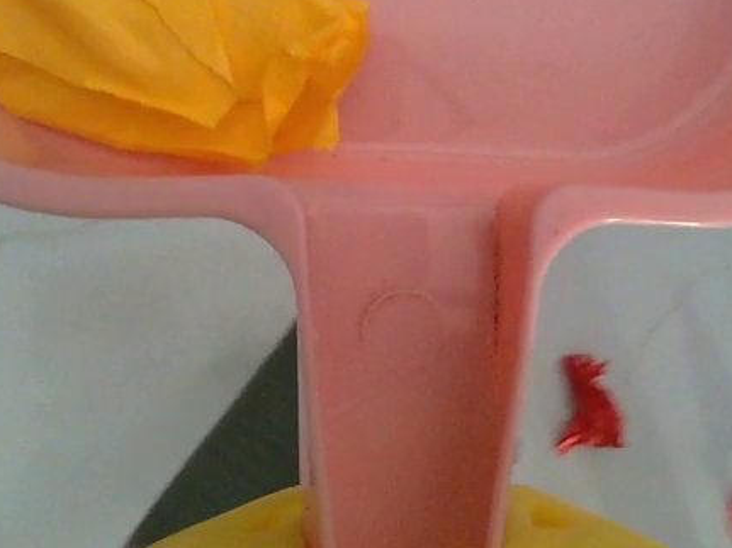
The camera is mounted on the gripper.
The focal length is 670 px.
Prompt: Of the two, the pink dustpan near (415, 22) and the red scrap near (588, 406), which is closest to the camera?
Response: the pink dustpan

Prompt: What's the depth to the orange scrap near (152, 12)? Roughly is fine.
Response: about 9 centimeters

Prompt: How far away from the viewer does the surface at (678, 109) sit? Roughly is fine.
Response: about 10 centimeters

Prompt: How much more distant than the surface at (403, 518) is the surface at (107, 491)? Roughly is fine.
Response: about 28 centimeters

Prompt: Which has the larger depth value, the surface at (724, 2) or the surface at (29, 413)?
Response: the surface at (29, 413)

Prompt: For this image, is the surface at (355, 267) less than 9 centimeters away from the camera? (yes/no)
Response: yes

